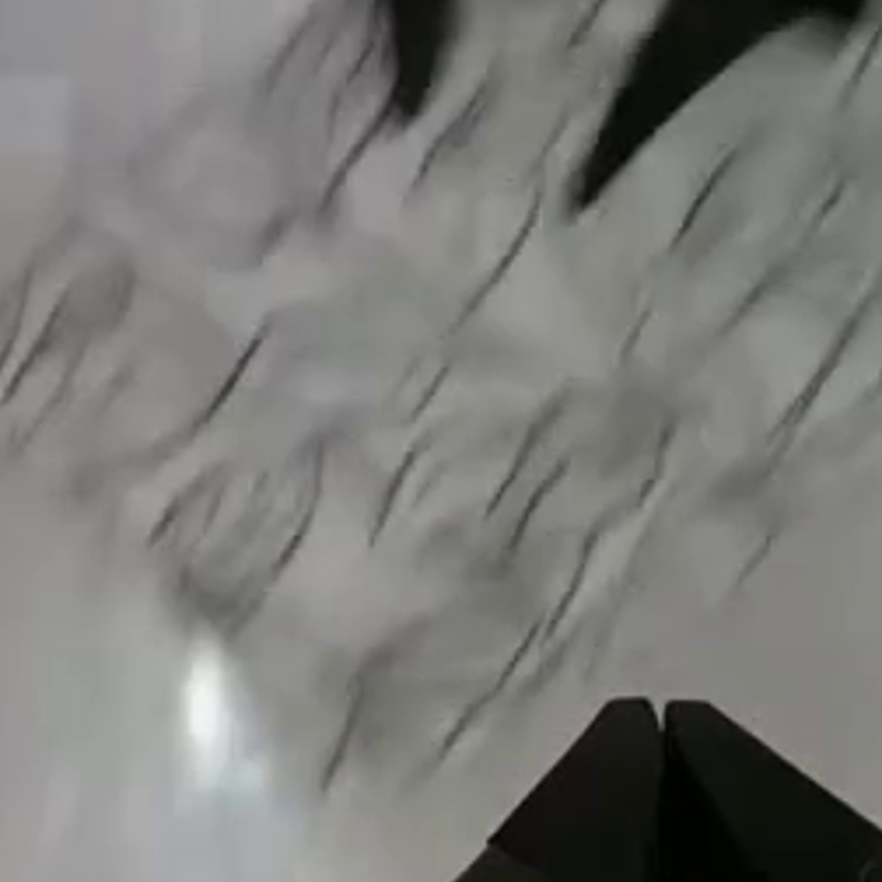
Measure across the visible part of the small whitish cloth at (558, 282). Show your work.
True span ~ 19.3 cm
Edges: (320, 2), (776, 538)
Span in the image = sqrt((776 - 320)**2 + (538 - 2)**2) = 704 px
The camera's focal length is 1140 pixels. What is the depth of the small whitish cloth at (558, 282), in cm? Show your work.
Distance from the camera = focal length * true span / span in the image = 1140 * 19.3 / 704 = 31.3 cm
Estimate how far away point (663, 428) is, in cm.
31.3
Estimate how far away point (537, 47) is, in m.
0.314
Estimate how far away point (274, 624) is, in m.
0.298
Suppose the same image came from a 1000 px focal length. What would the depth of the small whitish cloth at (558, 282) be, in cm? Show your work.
Distance from the camera = focal length * true span / span in the image = 1000 * 19.3 / 704 = 27.4 cm
